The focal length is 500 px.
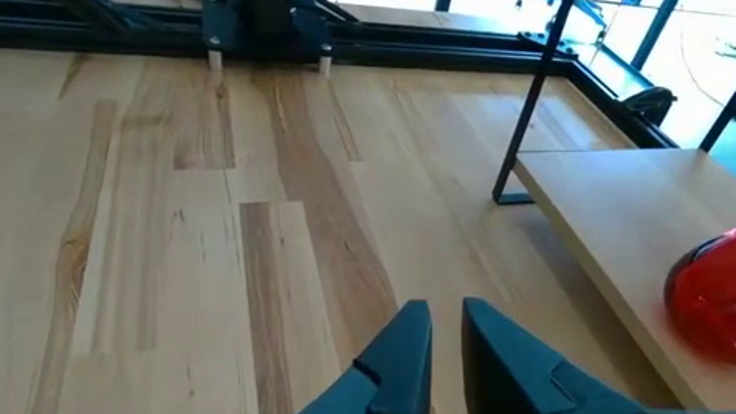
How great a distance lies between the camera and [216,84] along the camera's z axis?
1.575 ft

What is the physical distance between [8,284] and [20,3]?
1.110 ft

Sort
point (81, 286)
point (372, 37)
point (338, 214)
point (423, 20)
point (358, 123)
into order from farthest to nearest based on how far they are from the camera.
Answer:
point (423, 20)
point (372, 37)
point (358, 123)
point (338, 214)
point (81, 286)

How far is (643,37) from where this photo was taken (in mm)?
3187

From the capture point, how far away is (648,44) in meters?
3.11

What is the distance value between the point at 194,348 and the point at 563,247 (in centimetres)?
26.7

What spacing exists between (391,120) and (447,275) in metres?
0.20

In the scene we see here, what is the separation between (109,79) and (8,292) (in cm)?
24.0

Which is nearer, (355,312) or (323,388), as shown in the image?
(323,388)

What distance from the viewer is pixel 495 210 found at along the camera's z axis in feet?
1.30

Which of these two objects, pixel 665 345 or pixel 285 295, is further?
pixel 285 295

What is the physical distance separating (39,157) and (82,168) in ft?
0.10

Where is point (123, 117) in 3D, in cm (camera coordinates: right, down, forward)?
(-19.5, -7.1, 41.7)

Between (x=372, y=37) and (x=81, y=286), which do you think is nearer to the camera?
(x=81, y=286)

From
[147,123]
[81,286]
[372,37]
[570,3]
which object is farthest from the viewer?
[372,37]

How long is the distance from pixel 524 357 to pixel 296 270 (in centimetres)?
25.6

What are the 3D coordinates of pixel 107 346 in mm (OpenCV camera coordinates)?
(-132, 71, 260)

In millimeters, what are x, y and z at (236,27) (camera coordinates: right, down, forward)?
(-129, -176, 513)

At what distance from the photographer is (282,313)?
0.955ft

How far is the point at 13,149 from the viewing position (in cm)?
36.6

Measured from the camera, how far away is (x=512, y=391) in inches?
2.59

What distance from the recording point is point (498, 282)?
13.24 inches

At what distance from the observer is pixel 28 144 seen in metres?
0.37
